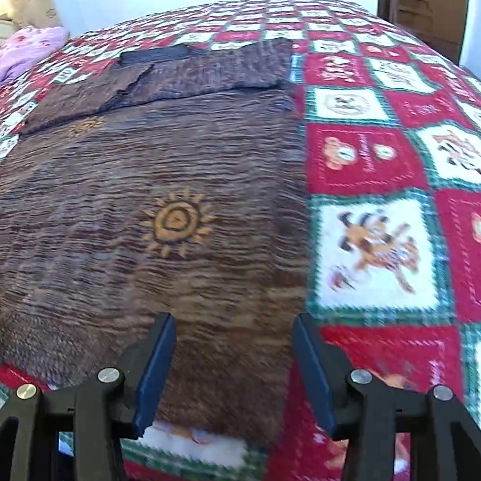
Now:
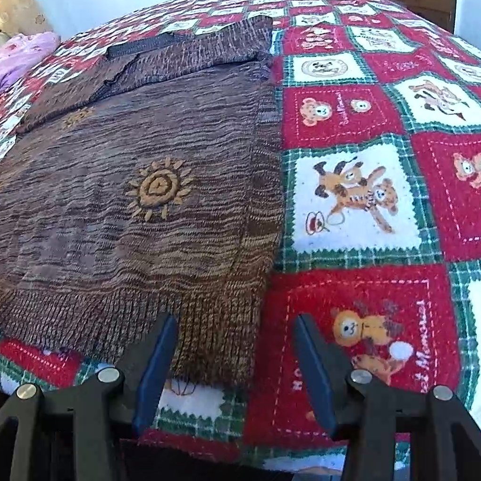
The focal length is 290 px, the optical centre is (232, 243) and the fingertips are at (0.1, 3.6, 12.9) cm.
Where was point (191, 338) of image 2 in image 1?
[216, 391]
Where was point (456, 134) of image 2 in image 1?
[475, 192]
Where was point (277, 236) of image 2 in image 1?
[303, 290]
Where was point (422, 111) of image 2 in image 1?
[445, 165]
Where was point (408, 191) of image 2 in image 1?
[429, 251]
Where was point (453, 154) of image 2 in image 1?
[472, 213]
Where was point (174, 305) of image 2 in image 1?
[198, 356]
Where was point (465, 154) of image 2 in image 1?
out of view
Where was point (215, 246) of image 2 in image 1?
[238, 294]
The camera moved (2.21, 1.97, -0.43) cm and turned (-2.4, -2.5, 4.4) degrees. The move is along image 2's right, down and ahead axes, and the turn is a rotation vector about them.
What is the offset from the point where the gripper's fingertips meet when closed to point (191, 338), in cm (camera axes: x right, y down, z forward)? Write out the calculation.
Match in image 1: (216, 391)
Lens distortion: noticeable, but triangulation still works here
With the camera's turn undone = (216, 391) rotated by (2.4, 2.5, -4.4) degrees = (240, 376)
Shift in x = 240 - 191 = 49 px
Pixels from centre = 240 - 232 = 8 px
Depth = (focal length * move right - pixels from centre * move ahead) / shift = (290 * 2.21 - 8 * (-0.43)) / 49 = (640.9 - (-3.44)) / 49 = 644.34 / 49 = 13.1 cm
Right of the camera: about -2.0 cm
Down from the camera: about 4.5 cm
Offset = (right, down, depth) - fingertips = (-2.0, 4.5, 13.1) - (0.1, 3.6, 12.9) = (-2.1, 0.9, 0.2) cm
If I closed now, would that point be between the fingertips? maybe
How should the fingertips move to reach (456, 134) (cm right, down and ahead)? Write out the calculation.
Match in image 1: (475, 192)
Lens distortion: too large to triangulate
Estimated depth: about 15.0 cm
Right of the camera: about 15.9 cm
Down from the camera: about -7.7 cm
Offset = (right, down, depth) - fingertips = (15.9, -7.7, 15.0) - (0.1, 3.6, 12.9) = (15.8, -11.3, 2.1) cm
If I closed now, would that point be between the fingertips? no
